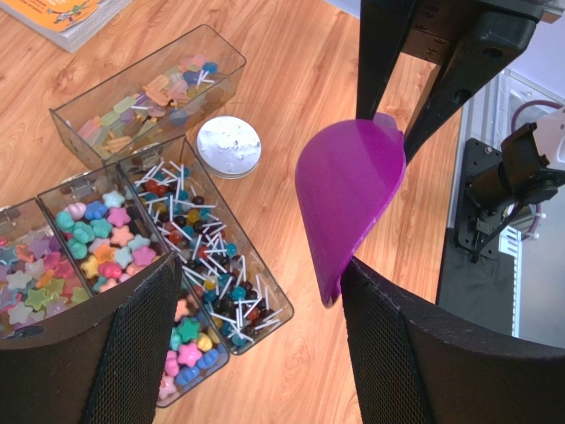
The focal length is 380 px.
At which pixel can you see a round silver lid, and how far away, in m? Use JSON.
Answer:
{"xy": [231, 145], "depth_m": 0.491}

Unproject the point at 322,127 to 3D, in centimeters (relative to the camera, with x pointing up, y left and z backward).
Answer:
(12.3, -5.7, -56.5)

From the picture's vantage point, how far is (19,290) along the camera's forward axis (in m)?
0.35

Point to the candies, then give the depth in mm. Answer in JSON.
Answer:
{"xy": [100, 243], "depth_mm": 389}

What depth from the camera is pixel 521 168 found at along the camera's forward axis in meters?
0.49

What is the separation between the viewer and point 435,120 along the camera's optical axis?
0.713 ft

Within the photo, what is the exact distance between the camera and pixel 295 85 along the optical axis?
57.5 cm

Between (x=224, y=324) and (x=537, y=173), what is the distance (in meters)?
0.41

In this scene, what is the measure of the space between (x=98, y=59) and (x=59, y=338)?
513mm

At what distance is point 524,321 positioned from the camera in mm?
552

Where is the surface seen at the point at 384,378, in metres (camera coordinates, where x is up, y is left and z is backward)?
(-0.043, -0.026, -0.098)

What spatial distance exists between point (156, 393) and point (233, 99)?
1.534 ft

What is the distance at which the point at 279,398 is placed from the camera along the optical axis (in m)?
0.41

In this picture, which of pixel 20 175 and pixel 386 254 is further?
pixel 386 254

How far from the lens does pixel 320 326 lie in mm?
457

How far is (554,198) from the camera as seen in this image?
666 mm

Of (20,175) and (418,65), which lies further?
(418,65)

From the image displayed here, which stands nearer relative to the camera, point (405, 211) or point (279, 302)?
point (279, 302)

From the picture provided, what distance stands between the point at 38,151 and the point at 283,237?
30.4cm
